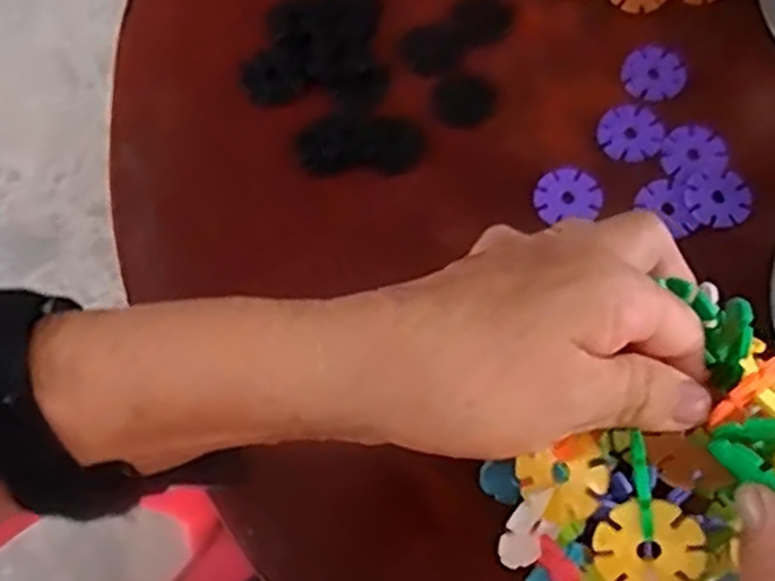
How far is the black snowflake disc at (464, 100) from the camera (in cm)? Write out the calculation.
Edge pixels: (430, 97), (497, 97)
Physical size ≈ 3.5 cm
Apparent size = 497 − 430 = 67 px
Focal length ≈ 820 px
Depth = focal length × physical size ÷ apparent size = 820 × 3.5 ÷ 67 = 42.8 cm
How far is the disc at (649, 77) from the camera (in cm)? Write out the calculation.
Edge pixels: (620, 74), (688, 74)
Physical size ≈ 3.5 cm
Apparent size = 688 − 620 = 68 px
Depth = focal length × physical size ÷ apparent size = 820 × 3.5 ÷ 68 = 42.2 cm
